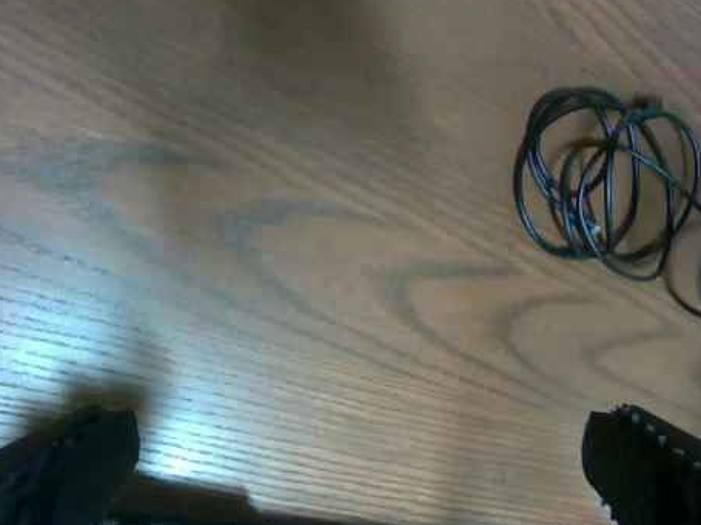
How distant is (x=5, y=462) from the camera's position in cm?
7.0

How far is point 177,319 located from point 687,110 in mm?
444

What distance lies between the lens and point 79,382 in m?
0.272

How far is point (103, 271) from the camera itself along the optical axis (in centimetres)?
27.1

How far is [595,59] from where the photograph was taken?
1.243 ft

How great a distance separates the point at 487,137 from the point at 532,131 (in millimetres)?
39

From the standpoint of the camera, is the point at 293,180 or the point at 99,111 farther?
the point at 293,180

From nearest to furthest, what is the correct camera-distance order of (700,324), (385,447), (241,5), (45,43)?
(45,43)
(241,5)
(385,447)
(700,324)

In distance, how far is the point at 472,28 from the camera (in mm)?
338

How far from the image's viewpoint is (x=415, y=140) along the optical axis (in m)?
0.330

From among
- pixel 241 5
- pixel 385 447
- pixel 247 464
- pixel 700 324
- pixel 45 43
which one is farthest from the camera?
pixel 700 324

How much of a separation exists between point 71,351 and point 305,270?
135 millimetres

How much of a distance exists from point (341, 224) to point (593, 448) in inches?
9.31

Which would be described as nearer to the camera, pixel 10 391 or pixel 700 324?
pixel 10 391

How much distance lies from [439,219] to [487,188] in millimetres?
45

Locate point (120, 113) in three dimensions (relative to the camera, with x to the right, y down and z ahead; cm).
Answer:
(-12.2, -8.0, 26.7)

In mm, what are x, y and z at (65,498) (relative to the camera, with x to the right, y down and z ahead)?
(-43, 35, 76)

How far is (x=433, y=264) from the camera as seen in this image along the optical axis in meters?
0.343

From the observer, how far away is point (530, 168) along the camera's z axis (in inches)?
14.36

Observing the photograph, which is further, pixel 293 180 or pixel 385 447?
pixel 385 447

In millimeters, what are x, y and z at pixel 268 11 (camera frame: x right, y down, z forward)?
(-47, -146, 289)

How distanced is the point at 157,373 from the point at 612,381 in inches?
14.01

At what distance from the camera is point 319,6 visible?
0.983 ft
